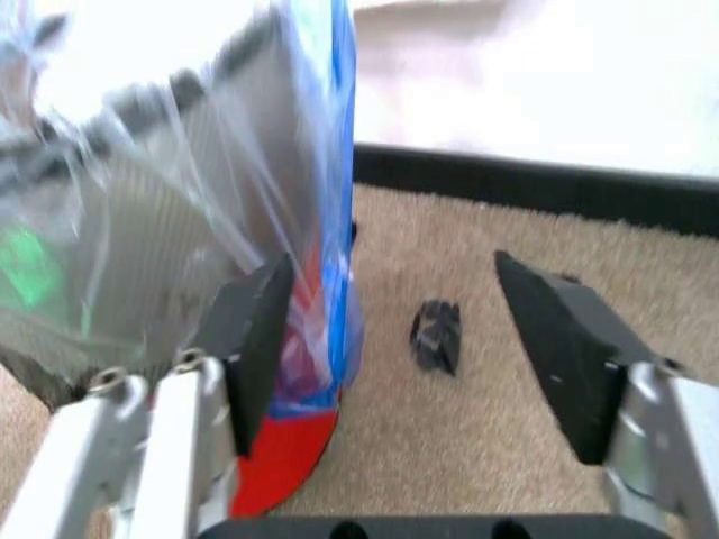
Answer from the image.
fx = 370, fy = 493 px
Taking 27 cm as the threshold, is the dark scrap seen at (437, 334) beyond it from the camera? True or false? true
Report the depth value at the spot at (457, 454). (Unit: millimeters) 303 mm
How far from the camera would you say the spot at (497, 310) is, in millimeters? 382 mm
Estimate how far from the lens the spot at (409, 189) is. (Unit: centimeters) 52.4 cm
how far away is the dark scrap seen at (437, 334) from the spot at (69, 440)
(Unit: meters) 0.337 m
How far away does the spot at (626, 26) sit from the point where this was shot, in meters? 0.323 m
